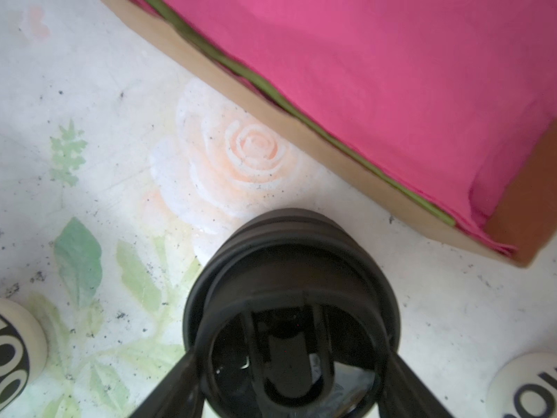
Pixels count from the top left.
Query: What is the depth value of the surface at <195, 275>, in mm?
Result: About 149 millimetres.
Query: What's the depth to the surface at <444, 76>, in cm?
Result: About 9.1 centimetres.
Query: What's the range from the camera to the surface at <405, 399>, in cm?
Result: About 6.3 centimetres.
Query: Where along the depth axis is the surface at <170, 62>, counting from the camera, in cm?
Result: About 13.9 centimetres.
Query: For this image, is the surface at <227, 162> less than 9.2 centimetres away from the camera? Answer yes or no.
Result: No.
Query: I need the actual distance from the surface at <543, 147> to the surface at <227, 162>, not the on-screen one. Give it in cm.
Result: About 14.9 centimetres.
